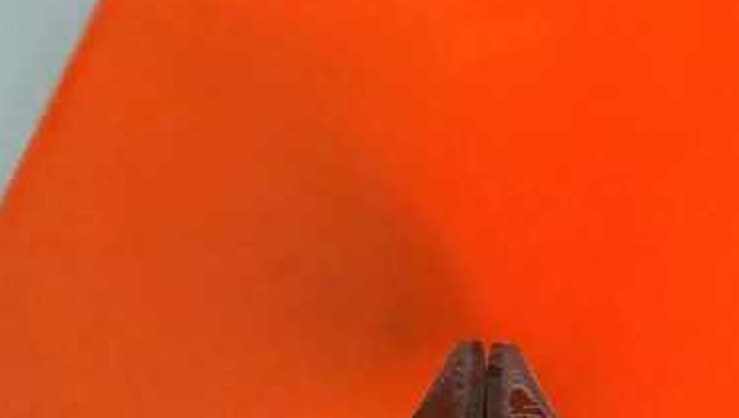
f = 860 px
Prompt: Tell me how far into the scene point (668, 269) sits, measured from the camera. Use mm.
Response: roughly 163 millimeters

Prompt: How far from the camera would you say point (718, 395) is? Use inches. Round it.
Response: roughly 6 inches

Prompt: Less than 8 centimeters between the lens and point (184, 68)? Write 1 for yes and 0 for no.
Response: 0

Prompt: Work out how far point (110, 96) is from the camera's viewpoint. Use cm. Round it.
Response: roughly 17 centimeters

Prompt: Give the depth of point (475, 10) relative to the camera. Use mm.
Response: roughly 168 millimeters

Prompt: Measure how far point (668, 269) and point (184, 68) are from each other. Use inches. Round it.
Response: roughly 4 inches

